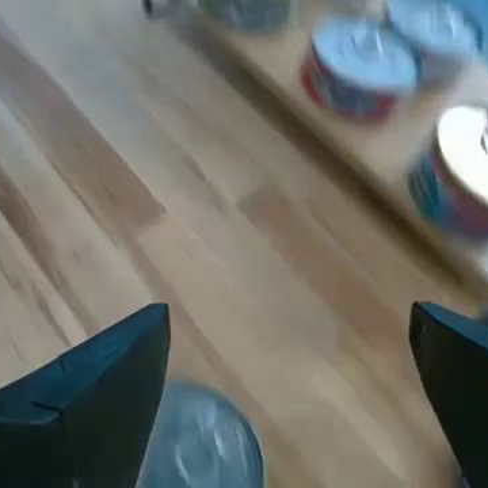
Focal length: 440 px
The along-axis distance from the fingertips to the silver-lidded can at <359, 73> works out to 23.1 centimetres.
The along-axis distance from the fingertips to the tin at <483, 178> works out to 16.0 centimetres.
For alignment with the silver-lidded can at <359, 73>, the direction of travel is right.
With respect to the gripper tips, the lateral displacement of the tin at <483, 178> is 12.3 centimetres right.
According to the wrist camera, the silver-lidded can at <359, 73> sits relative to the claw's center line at 6.0 centimetres up.
